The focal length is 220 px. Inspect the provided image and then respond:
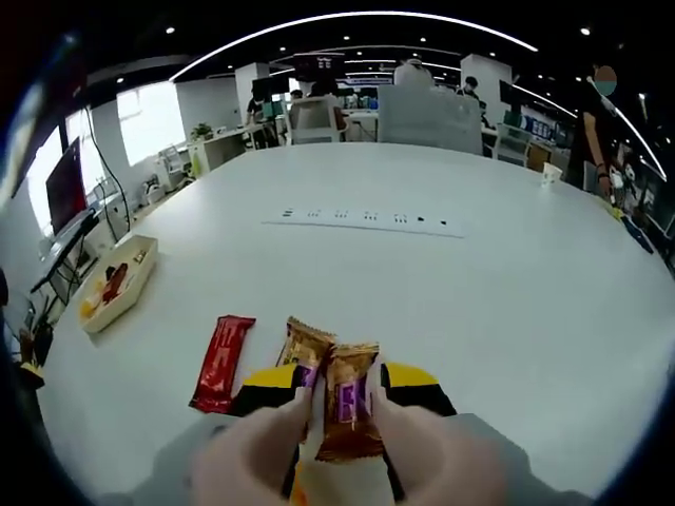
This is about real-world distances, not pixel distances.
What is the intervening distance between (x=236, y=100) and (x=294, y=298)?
7016 mm

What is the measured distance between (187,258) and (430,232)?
0.342 metres

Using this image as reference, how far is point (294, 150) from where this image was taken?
2.405 feet

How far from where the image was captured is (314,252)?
0.256 metres

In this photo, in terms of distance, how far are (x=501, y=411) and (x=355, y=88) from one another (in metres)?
6.804

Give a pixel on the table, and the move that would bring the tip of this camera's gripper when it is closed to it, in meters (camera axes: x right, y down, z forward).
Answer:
(506, 273), offset (0.179, -0.040, 0.078)

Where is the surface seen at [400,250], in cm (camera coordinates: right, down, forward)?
(6.8, -1.2, 25.0)

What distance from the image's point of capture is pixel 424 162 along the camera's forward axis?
529 millimetres

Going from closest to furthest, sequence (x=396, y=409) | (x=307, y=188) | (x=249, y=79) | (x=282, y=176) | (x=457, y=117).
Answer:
(x=396, y=409) → (x=307, y=188) → (x=282, y=176) → (x=457, y=117) → (x=249, y=79)

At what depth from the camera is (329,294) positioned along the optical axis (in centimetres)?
20.6

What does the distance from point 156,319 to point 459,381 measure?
0.992ft

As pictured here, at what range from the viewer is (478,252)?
9.32 inches

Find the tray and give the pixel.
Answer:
(119,283)

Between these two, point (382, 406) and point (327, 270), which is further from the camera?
point (327, 270)

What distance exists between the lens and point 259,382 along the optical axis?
0.080 meters

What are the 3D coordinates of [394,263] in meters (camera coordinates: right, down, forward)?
(0.057, 0.003, 0.234)

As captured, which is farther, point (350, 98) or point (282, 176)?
point (350, 98)

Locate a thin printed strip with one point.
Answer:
(364,219)

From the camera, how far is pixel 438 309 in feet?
0.597

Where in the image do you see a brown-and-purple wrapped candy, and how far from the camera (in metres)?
(348,406), 0.109 metres

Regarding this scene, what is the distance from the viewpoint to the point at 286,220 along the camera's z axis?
1.048ft
